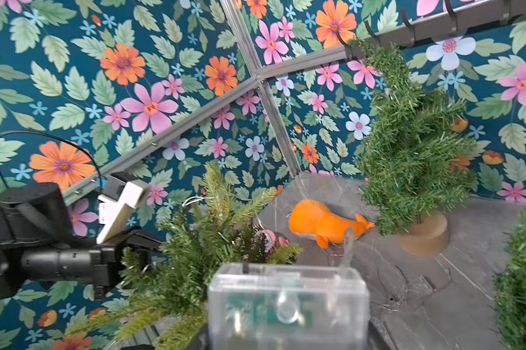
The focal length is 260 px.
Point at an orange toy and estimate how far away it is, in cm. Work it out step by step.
Location: (316, 223)
Edge pixels: (323, 248), (334, 214)
Apparent size = sqrt((334 - 323)**2 + (248 - 214)**2) = 36 px
Actual size ~ 9.0 cm
Depth = focal length * actual size / apparent size = 260 * 9.0 / 36 = 65.0 cm
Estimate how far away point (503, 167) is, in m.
0.58
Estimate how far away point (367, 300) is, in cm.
7.4
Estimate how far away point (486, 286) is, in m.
0.48
